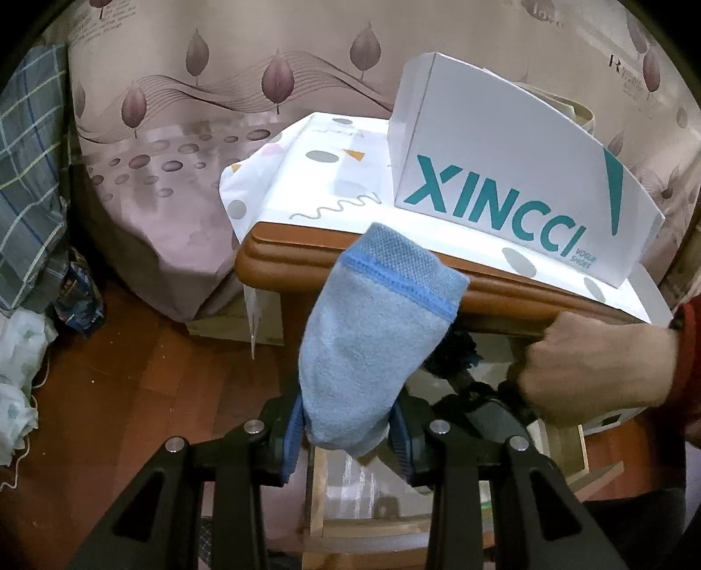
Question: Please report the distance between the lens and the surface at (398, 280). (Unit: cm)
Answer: 8.1 cm

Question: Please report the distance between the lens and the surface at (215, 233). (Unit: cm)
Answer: 44.3 cm

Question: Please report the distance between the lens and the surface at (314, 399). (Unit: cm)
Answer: 9.0 cm

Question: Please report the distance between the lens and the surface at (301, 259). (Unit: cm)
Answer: 14.2 cm

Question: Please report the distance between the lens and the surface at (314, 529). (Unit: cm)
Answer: 16.2 cm

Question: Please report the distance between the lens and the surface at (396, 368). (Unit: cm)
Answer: 8.7 cm

